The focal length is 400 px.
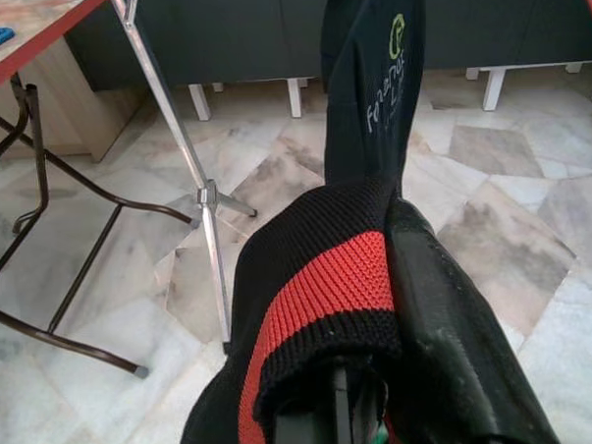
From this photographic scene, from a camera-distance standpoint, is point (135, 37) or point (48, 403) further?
point (48, 403)

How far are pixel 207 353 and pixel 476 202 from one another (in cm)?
84.8

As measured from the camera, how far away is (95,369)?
950 mm

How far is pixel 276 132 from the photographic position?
1.492 meters

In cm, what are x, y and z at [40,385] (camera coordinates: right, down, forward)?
(-59.7, 38.2, 94.3)

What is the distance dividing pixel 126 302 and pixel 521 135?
1.353 meters

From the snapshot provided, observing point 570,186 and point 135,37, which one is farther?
point 570,186

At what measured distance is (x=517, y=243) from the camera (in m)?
1.037

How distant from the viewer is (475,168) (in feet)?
4.115

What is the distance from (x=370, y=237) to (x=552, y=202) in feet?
4.169

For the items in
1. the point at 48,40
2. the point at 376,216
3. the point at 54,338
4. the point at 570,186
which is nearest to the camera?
the point at 376,216

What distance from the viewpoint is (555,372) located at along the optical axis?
32.20 inches

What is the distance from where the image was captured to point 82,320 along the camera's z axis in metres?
1.041

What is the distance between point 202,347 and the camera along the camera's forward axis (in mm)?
950

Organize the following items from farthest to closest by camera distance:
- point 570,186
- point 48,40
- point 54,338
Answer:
point 570,186
point 54,338
point 48,40

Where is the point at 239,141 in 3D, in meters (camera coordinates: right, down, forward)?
(-0.212, -0.300, 1.481)

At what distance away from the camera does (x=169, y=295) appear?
106.2 centimetres

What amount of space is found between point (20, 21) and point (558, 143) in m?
1.450

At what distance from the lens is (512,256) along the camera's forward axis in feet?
3.318

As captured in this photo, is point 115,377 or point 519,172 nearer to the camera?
point 115,377

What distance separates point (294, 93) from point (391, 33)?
1000 mm

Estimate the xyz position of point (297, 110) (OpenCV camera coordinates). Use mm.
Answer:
(8, -427, 1506)

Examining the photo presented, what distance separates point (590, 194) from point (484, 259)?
407 millimetres
